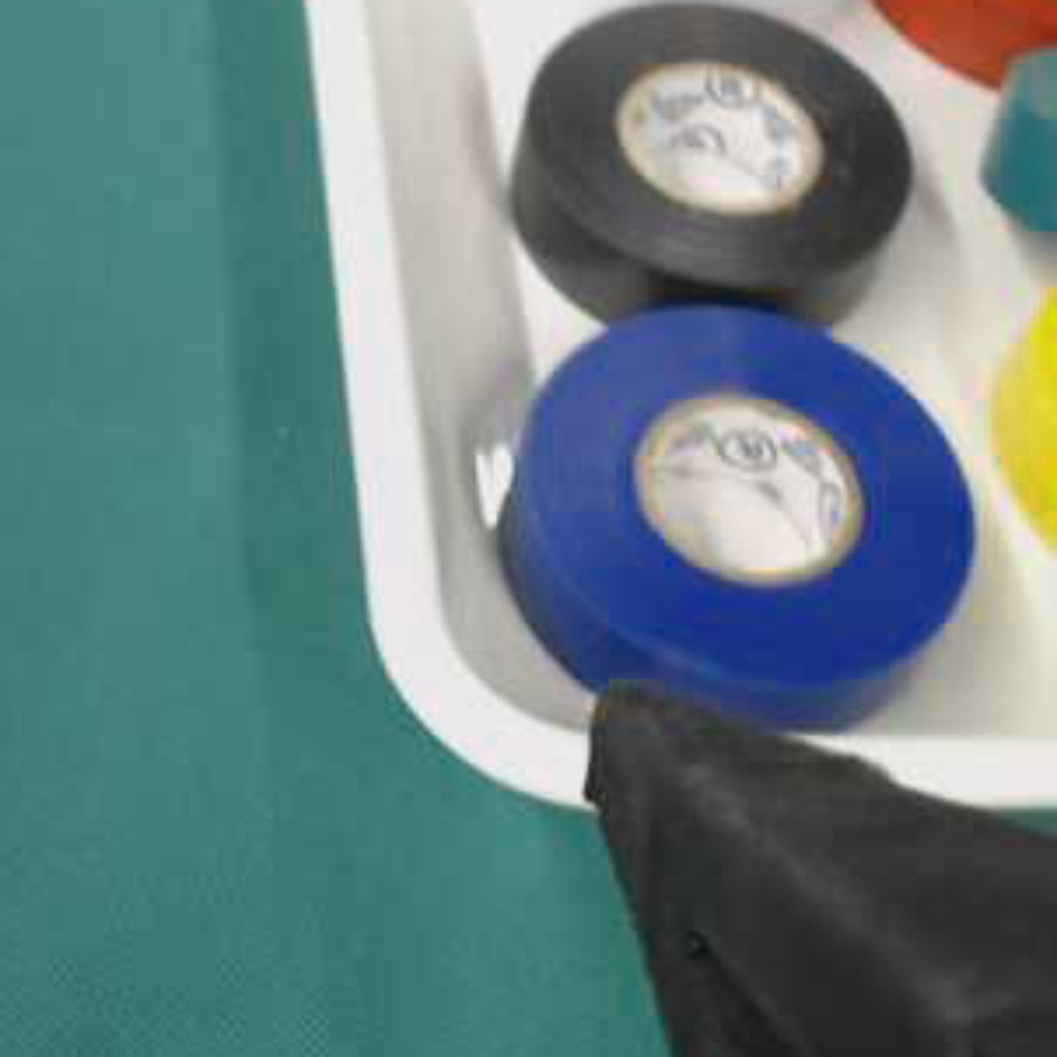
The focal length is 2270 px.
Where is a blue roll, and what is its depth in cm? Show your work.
Pixel: (736, 519)
Opposite edges: (514, 466), (970, 561)
Apparent span = √((970 - 514)² + (561 - 466)²) = 466 px
Actual span ≈ 7.5 cm
Distance from the camera = focal length · actual span / apparent span = 2270 · 7.5 / 466 = 36.5 cm
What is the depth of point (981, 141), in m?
0.445
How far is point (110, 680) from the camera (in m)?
0.356
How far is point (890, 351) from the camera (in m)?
0.412
